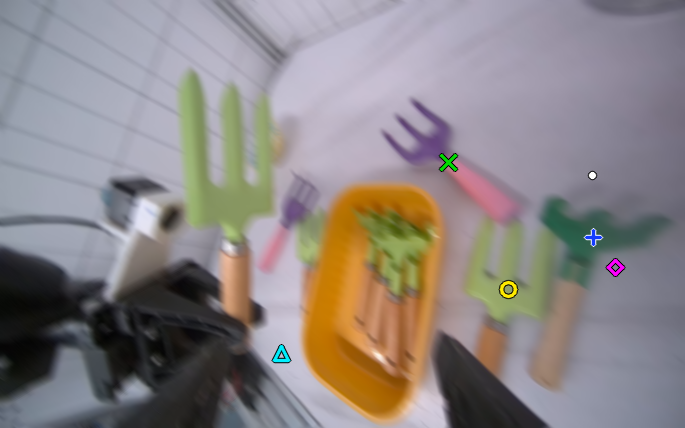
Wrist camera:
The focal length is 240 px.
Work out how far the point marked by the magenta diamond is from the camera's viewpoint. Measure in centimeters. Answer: ~21.2 centimetres
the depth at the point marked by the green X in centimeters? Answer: ~31.5 centimetres
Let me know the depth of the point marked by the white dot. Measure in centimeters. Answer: ~23.6 centimetres
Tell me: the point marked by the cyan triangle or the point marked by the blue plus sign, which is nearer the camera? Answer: the point marked by the blue plus sign
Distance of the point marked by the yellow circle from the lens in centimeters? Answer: ~24.6 centimetres
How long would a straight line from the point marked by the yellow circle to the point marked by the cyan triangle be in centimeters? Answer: ~37.7 centimetres
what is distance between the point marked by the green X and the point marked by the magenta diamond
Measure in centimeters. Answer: ~17.9 centimetres
